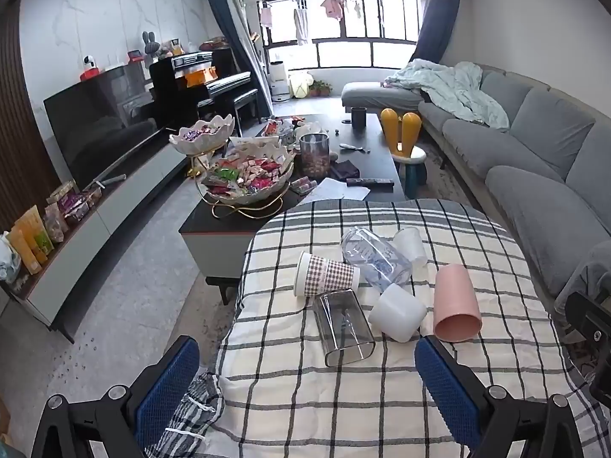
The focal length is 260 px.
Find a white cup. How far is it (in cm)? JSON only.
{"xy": [398, 313], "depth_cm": 32.1}
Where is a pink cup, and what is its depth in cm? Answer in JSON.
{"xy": [466, 323], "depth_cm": 32.1}
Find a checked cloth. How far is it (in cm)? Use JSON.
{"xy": [308, 443], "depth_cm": 26.3}
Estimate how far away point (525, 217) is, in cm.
69.0
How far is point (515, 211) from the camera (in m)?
0.750
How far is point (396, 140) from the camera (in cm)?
125.3
